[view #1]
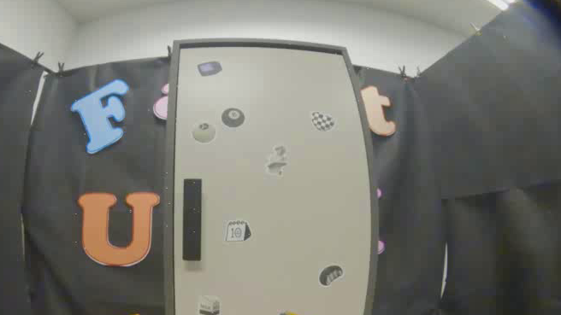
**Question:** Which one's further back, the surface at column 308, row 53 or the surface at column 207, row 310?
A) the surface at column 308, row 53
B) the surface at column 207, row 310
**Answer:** A

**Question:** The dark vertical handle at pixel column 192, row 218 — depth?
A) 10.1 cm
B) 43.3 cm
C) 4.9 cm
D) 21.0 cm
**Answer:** B

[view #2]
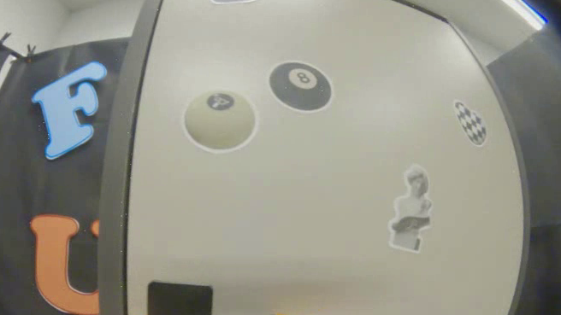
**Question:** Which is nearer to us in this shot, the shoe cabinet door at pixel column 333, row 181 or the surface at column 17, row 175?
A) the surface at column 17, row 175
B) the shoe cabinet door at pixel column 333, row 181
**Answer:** B

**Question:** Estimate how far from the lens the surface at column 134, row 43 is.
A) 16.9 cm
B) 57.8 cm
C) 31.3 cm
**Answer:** A

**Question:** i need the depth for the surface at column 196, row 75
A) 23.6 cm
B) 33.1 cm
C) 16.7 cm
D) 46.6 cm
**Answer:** C

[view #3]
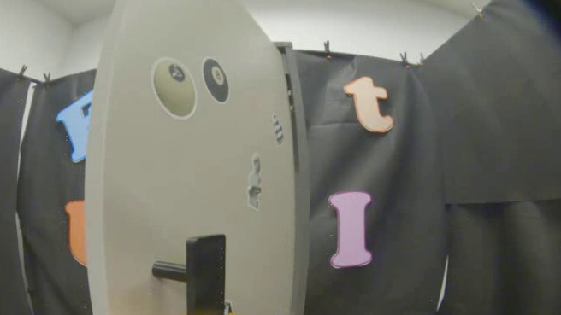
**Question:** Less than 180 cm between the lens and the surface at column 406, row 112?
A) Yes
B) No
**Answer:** A

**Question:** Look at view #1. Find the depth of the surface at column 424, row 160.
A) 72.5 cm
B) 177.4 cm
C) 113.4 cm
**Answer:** C

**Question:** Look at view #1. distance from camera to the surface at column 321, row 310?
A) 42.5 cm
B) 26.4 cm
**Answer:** A

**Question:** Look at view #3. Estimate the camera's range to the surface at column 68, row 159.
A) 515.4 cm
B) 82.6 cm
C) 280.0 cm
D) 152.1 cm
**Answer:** B

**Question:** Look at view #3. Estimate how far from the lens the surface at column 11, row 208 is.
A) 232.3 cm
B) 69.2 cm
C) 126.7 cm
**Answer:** B

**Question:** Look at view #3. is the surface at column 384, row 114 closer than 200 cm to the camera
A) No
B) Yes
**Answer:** B

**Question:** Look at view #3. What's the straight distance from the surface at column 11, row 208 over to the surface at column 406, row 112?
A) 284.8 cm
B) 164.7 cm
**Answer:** B

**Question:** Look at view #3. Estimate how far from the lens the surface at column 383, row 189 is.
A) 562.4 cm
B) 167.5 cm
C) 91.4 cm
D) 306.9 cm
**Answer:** C

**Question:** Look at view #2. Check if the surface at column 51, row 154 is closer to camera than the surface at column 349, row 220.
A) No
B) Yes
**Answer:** A

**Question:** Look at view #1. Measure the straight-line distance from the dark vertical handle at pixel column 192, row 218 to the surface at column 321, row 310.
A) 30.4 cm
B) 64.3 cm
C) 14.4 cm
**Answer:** A

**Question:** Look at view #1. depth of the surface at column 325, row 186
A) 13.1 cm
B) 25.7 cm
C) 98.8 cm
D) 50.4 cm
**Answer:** D

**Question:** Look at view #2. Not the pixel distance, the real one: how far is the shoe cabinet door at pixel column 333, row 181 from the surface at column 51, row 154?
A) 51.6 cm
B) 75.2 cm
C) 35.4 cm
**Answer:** B

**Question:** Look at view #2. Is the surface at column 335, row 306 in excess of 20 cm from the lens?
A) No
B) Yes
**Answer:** A

